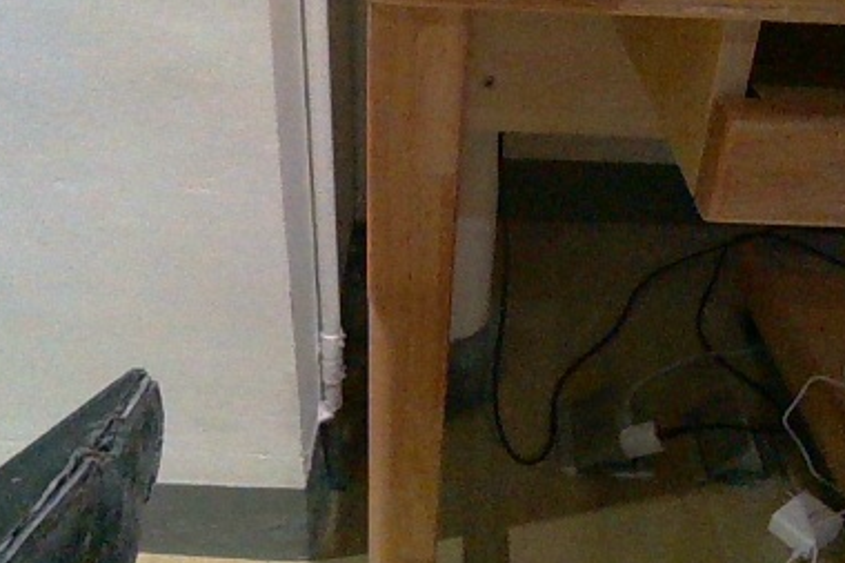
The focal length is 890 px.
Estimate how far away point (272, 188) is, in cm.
72.6
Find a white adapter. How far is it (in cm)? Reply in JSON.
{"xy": [806, 524], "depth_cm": 95.8}
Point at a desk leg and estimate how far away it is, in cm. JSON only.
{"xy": [416, 43], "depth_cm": 33.3}
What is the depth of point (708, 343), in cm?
124.8
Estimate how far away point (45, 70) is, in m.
0.670
